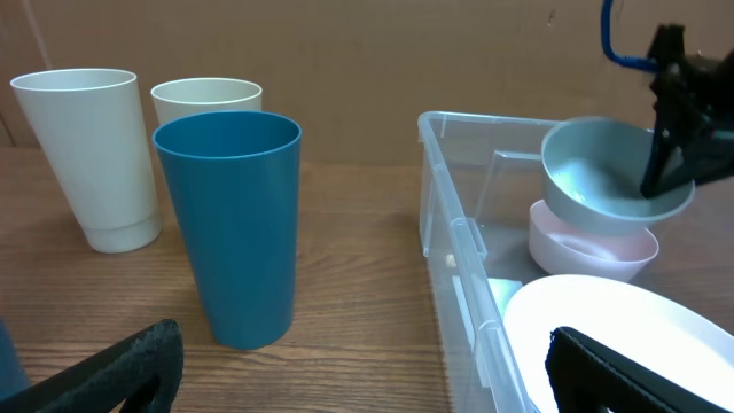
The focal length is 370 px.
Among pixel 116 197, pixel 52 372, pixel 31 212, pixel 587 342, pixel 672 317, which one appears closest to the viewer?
pixel 587 342

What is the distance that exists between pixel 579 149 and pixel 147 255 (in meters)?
0.46

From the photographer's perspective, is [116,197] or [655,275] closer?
[116,197]

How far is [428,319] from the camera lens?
13.02 inches

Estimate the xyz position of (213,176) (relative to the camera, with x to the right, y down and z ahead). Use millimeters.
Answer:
(-84, -17, 203)

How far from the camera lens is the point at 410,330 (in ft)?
1.05

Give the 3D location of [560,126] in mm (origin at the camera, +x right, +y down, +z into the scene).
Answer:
(186, -79, 360)

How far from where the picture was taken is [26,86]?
1.001ft

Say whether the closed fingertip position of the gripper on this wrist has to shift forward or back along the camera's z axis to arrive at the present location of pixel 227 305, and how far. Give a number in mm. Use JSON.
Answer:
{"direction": "forward", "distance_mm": 168}

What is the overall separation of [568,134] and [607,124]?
3.7 cm

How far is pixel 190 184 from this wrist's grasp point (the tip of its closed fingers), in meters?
0.16

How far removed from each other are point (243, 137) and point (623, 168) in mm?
357

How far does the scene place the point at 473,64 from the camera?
552 mm

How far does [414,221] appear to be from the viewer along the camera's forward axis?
0.47 metres

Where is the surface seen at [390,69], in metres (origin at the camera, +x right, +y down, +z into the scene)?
(0.033, -0.205, 0.551)

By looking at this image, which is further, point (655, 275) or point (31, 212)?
point (31, 212)

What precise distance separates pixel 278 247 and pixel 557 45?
0.52 metres

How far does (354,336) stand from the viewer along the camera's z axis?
12.20 inches

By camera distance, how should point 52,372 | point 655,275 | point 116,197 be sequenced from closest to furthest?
point 52,372 < point 116,197 < point 655,275

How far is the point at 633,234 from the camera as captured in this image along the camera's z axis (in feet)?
1.13

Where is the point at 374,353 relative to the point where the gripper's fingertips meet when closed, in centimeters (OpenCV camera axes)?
(0.6, 8.2, 20.0)

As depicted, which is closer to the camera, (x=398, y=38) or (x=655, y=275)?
(x=655, y=275)

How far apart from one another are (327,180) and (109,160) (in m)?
0.29

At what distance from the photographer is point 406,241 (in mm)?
434

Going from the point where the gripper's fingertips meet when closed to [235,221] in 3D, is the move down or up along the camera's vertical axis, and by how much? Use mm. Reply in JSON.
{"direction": "up", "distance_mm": 25}

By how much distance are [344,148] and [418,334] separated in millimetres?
369

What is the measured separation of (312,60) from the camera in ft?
1.77
